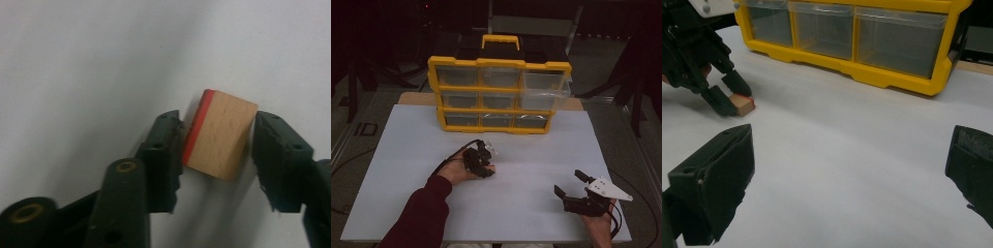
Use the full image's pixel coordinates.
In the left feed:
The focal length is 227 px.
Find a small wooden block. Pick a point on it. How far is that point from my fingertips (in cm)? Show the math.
Where the fingertips would meet: pixel (215, 137), depth: about 11.4 cm
Small wooden block: pixel (222, 138), depth: about 9.7 cm
Forward = object depth - fingertip depth = 9.7 - 11.4 = -1.7 cm
Right of the fingertips: about 0.2 cm
Down from the fingertips: about -0.1 cm
Total distance = sqrt(forward^2 + right^2 + down^2) = sqrt((-1.7)^2 + 0.2^2 + (-0.1)^2) = 1.7 cm
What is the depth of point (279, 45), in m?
0.121
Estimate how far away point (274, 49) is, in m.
0.120
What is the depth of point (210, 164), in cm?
9.4
